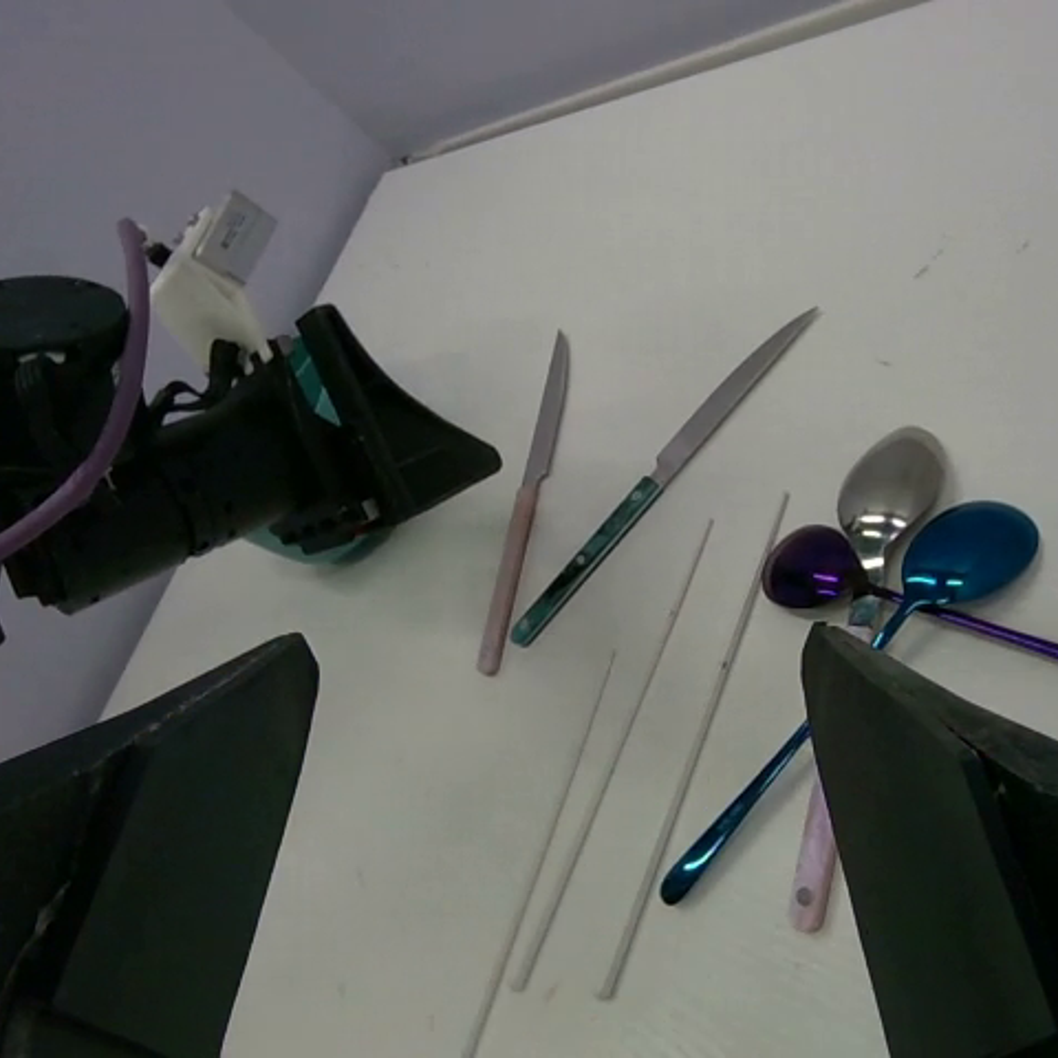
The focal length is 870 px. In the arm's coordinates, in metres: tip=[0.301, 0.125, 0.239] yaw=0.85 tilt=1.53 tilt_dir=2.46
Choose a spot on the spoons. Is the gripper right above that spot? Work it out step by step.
Spoons: at (904, 519)
Spot straight below the gripper: (965, 898)
Gap right in the image ≈ 0.019 m, after correcting for the viewing angle (in raw pixels, the point is left of the landing spot)
Gap up in the image ≈ 0.133 m
Image right, in the arm's axes = (cos(yaw), sin(yaw)) = (cos(0.85), sin(0.85)) = (0.660, 0.751)
Image up, in the arm's axes = (-sin(yaw), cos(yaw)) = (-0.751, 0.660)
Move = gap right × image right + gap up × image up = 0.019 × (0.660, 0.751) + 0.133 × (-0.751, 0.660) = (-0.087, 0.102) m
Goal = tip + move = (0.301, 0.125) + (-0.087, 0.102) = (0.214, 0.227) m
Distance to move = √((-0.087)² + 0.102²) = 0.134 m
Lined up (within 0.02 m)? 0.134 ≥ 0.02, so no
